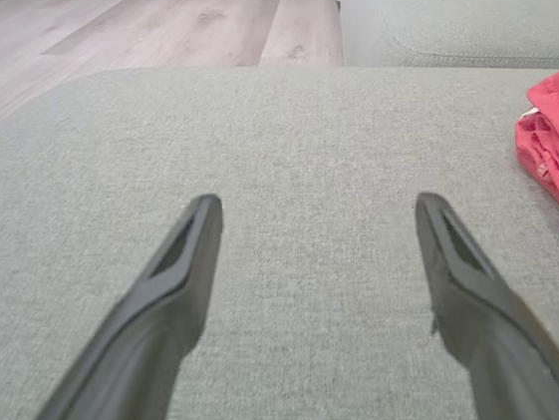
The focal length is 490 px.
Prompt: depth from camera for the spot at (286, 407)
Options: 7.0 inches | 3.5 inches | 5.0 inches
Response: 7.0 inches

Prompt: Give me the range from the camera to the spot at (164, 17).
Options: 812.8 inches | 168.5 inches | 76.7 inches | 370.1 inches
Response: 76.7 inches

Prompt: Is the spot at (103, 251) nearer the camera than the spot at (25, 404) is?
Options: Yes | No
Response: No

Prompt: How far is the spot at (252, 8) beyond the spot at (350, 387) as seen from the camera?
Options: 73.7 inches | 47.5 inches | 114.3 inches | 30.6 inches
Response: 73.7 inches

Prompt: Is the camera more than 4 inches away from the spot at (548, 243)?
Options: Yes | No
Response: Yes

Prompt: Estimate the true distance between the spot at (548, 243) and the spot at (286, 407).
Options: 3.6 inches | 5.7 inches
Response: 5.7 inches

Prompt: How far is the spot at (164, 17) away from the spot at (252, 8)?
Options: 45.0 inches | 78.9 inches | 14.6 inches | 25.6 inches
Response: 14.6 inches

